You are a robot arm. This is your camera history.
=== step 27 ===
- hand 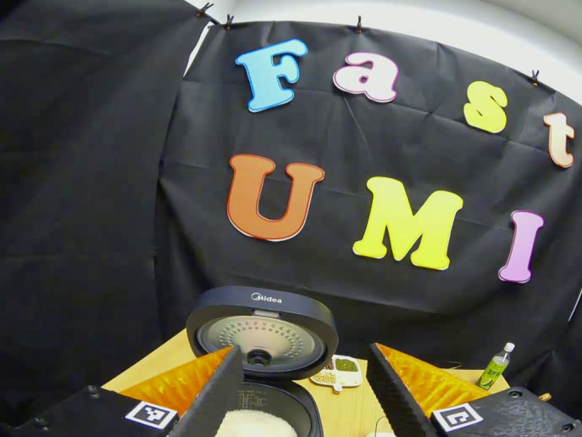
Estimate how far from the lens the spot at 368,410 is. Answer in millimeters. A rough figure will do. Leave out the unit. 459
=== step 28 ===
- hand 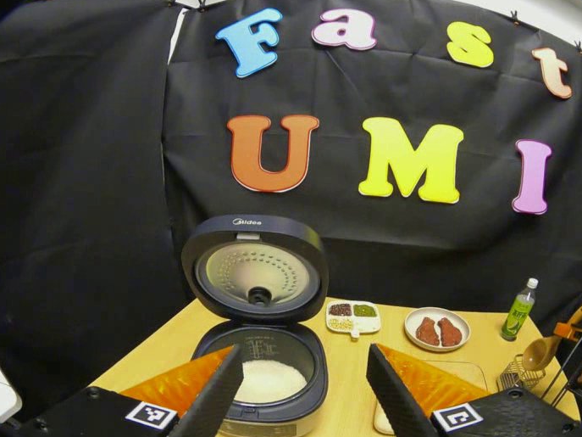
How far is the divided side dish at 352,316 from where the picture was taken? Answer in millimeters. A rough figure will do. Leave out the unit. 660
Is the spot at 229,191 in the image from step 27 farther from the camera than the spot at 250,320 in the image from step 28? yes
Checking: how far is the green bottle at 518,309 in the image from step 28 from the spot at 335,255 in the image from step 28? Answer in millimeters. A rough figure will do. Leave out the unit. 603
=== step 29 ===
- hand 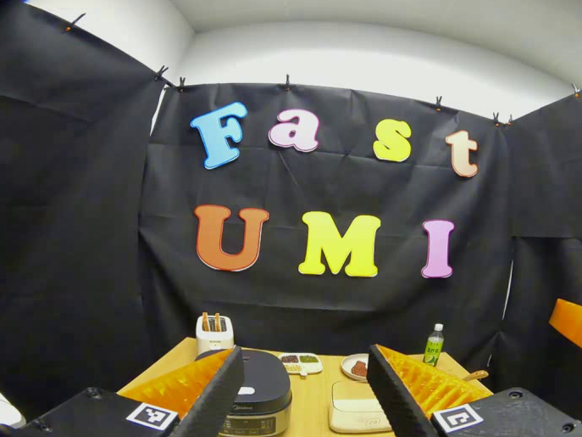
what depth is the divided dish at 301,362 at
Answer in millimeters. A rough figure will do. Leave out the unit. 789
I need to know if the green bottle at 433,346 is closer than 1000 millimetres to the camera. yes
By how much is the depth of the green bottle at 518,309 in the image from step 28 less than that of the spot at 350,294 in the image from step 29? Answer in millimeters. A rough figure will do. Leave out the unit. 598
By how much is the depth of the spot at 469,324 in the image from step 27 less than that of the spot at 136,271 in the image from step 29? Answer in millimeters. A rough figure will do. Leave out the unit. 282
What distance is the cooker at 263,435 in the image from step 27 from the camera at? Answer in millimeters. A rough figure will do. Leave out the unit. 329
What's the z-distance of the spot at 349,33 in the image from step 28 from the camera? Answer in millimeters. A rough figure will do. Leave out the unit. 718
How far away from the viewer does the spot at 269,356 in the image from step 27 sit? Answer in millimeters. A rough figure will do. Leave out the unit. 382
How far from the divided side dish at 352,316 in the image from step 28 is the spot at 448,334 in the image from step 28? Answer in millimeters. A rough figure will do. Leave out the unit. 263
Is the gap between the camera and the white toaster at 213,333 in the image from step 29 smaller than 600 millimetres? no
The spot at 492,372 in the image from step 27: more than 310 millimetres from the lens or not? yes
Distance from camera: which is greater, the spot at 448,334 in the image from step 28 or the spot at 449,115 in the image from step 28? spot at 449,115 in the image from step 28
